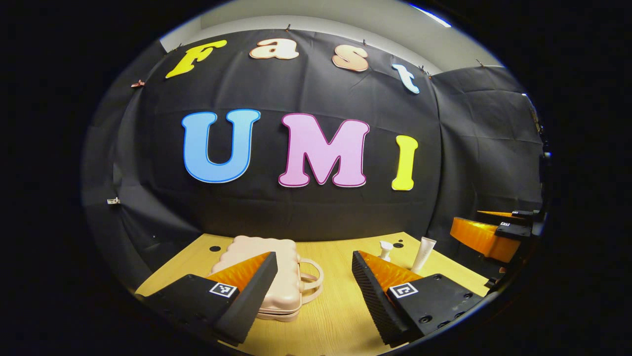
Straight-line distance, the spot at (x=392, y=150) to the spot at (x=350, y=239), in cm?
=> I'd say 55 cm.
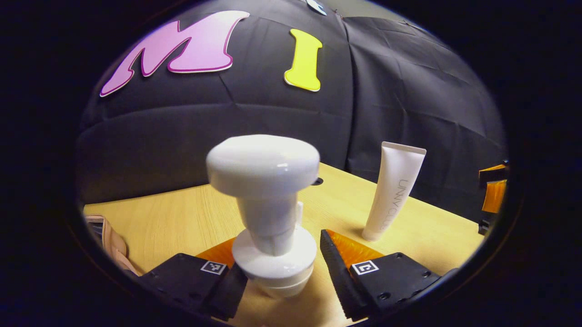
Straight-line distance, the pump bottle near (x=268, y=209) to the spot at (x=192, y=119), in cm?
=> I'd say 32 cm.
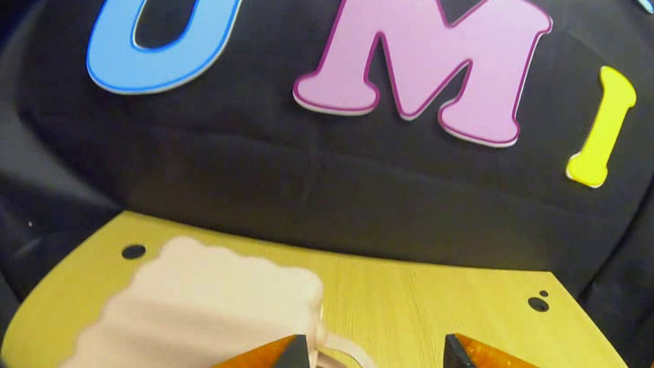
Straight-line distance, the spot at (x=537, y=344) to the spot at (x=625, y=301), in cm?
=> I'd say 52 cm.
